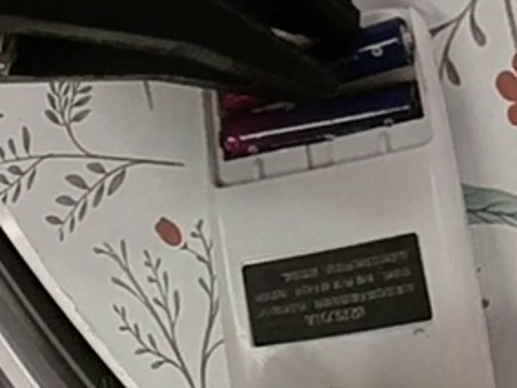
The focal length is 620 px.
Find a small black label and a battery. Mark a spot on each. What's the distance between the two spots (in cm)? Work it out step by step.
Small black label: pixel (355, 288), depth ≈ 11.6 cm
Battery: pixel (335, 119), depth ≈ 12.8 cm
Gap across the image ≈ 3.3 cm
Depth gap = 12.8 - 11.6 = 1.2 cm
Straight-line distance = √(gap across the image² + depth gap²) = √(3.3² + 1.2²) = 3.5 cm
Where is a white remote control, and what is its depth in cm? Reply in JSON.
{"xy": [355, 330], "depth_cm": 11.5}
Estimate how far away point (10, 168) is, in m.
0.173
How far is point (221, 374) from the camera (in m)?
0.140
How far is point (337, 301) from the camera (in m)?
0.117
